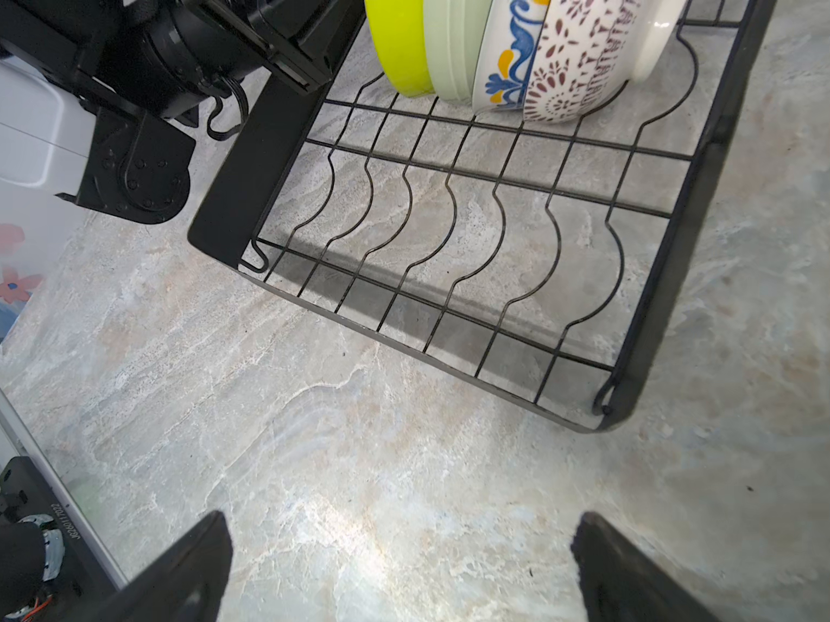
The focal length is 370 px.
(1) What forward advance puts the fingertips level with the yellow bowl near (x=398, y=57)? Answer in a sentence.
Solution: Ignoring sideways offset, the yellow bowl near (x=398, y=57) is ahead of the fingertips along the tool axis by 0.203 meters.
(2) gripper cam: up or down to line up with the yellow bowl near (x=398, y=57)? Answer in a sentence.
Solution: To face the yellow bowl near (x=398, y=57) head-on, the arm should shift in its camera frame up.
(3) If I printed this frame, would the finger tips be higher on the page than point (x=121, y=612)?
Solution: Yes.
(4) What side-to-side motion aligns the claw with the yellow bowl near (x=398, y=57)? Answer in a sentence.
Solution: I need to move sideways to line up with the yellow bowl near (x=398, y=57), and the move is 0.007 meters left.
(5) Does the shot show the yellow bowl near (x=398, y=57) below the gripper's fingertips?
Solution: No.
